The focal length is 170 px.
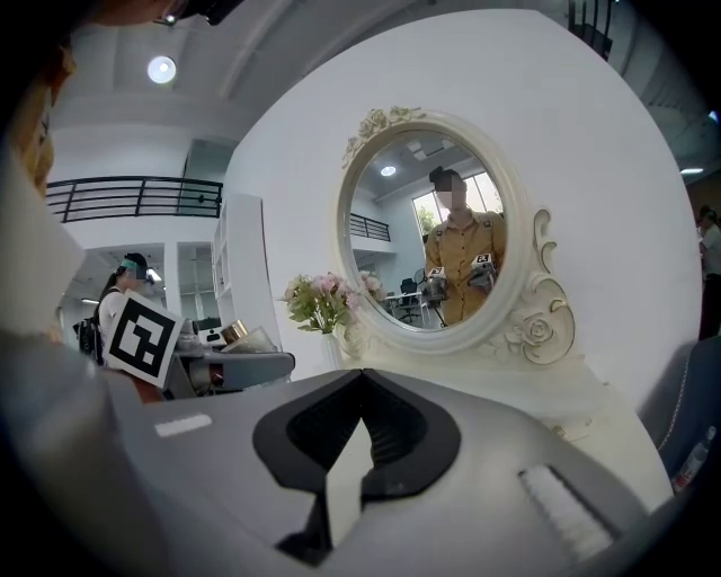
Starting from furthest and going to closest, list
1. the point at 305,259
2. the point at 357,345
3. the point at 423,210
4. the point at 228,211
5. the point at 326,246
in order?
the point at 228,211
the point at 305,259
the point at 326,246
the point at 357,345
the point at 423,210

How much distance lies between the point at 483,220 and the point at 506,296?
0.543 feet

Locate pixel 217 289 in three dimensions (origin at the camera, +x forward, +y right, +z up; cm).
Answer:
(127.3, -131.2, -2.7)

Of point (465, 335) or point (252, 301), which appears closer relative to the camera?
point (465, 335)

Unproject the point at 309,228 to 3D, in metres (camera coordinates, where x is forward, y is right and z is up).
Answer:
(0.678, -0.223, 0.245)

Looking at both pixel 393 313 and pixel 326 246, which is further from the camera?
pixel 326 246

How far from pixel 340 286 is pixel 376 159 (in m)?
0.411

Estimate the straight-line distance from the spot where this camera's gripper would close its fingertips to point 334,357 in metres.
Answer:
0.414

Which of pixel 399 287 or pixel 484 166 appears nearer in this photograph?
pixel 484 166

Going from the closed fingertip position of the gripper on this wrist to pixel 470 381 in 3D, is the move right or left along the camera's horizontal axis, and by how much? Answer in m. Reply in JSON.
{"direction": "right", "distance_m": 0.240}

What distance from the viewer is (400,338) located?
0.436 meters

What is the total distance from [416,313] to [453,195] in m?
0.307

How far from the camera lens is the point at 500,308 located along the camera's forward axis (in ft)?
0.925

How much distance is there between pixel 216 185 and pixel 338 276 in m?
4.027

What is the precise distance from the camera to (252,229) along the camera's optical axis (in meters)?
1.005

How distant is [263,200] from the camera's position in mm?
1034

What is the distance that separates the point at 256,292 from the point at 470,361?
1.133 metres

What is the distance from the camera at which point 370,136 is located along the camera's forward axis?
0.403 metres

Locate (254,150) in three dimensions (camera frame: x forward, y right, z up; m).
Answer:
(1.235, -1.063, 1.336)

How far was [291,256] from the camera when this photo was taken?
0.802 meters

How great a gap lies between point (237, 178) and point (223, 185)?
144.9 centimetres

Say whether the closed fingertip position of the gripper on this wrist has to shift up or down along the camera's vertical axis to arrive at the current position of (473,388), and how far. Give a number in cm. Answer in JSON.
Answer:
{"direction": "down", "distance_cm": 15.3}

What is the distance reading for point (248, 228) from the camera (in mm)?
982

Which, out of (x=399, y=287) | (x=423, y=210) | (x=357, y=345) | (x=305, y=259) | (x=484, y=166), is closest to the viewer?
(x=484, y=166)

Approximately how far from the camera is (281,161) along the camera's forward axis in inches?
32.70

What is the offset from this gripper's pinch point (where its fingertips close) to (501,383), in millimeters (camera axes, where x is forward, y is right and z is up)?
(148, 286, -142)

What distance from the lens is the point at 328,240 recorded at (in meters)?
0.585
